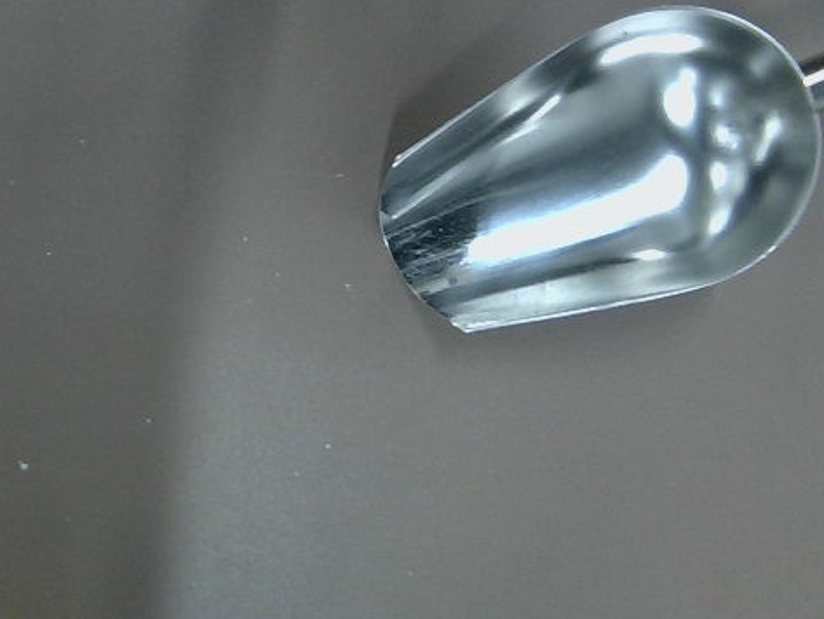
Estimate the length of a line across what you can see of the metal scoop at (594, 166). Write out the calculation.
Physical size ≈ 15.3 cm
Edges: (379, 213), (816, 119)
Size in the image = √((816 − 379)² + (213 − 119)²) = 447 px
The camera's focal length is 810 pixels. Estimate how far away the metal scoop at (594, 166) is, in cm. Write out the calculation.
Distance from the camera = focal length × physical size ÷ size in the image = 810 × 15.3 ÷ 447 = 27.7 cm
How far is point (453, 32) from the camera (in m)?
0.305
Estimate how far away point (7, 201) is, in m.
0.305
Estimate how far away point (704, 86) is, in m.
0.278
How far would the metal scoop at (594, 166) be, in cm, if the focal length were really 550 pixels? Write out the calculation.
Distance from the camera = focal length × physical size ÷ size in the image = 550 × 15.3 ÷ 447 = 18.8 cm
